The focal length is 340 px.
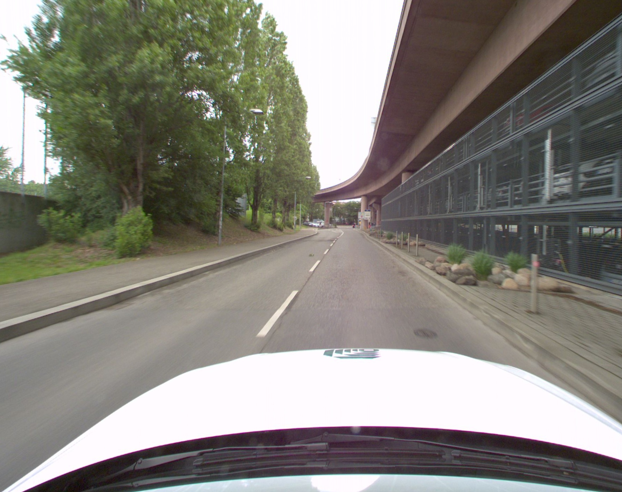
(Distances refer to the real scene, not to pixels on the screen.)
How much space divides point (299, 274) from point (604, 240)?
7636 mm

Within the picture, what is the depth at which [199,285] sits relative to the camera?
8.82 m

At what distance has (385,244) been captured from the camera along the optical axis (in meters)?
20.4

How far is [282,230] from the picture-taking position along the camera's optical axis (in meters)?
46.7

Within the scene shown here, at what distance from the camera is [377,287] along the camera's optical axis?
7798 millimetres

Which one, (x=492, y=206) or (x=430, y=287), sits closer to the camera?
(x=430, y=287)

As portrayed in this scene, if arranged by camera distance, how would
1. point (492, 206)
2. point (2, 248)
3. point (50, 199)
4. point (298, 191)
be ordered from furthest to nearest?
1. point (298, 191)
2. point (50, 199)
3. point (2, 248)
4. point (492, 206)

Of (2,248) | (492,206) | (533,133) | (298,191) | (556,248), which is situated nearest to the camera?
(556,248)

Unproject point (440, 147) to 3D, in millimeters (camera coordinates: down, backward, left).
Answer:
(-8555, -28195, -11485)

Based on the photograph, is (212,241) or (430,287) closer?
(430,287)

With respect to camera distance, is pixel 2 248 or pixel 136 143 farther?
pixel 2 248

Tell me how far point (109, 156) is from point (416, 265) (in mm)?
14327

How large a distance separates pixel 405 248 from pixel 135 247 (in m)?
12.5

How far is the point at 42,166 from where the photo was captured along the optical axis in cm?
2015

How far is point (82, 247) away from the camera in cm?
1488

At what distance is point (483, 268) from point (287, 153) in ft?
100

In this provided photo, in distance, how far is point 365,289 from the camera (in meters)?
7.63

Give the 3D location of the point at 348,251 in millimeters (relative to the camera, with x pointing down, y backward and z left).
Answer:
(277, -18040, -2102)

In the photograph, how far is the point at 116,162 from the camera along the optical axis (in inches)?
599

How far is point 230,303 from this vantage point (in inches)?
265

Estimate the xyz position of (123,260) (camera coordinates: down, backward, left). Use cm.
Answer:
(49, -1340, 677)

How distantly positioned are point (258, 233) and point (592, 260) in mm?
30606

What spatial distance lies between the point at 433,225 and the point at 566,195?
14606mm
